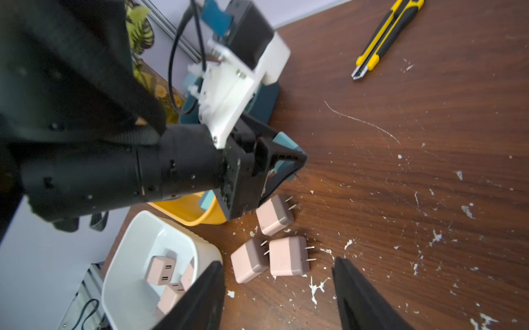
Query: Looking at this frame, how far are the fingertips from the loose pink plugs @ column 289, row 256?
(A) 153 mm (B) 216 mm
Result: (A) 153 mm
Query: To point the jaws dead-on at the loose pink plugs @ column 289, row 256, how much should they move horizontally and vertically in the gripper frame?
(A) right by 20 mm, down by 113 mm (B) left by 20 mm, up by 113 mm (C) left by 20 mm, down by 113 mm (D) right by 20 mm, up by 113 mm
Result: (A) right by 20 mm, down by 113 mm
